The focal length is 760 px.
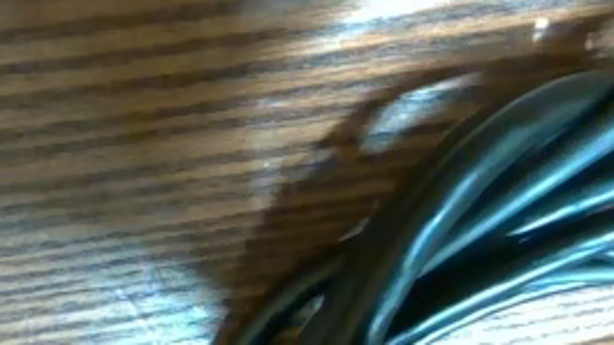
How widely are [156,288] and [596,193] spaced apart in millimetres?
57

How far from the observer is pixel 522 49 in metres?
0.09

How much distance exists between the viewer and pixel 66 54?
0.08 meters

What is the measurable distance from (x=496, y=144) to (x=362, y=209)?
2.0cm

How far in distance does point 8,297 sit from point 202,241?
1.03 inches

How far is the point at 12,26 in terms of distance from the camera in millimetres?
79

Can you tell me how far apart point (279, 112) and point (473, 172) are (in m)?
0.02

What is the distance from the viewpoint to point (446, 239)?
91 mm

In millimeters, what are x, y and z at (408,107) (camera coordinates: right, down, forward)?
(12, -8, 90)

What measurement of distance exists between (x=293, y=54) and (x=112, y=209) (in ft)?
0.10

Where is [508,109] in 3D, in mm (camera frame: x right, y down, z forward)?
(23, -7, 87)

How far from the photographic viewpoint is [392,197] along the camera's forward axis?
3.61 inches

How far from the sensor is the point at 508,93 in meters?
0.09

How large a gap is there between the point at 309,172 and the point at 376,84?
0.55 inches

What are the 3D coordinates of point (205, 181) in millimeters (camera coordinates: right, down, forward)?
(-12, 1, 92)

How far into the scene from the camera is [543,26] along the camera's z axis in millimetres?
87

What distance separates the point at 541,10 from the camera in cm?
8.5

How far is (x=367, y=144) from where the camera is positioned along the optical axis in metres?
0.09
